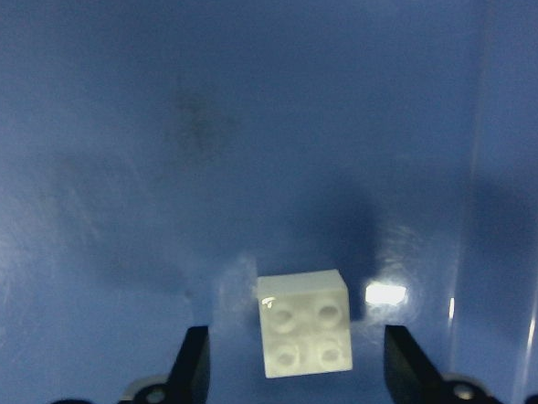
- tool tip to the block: 1.5 cm
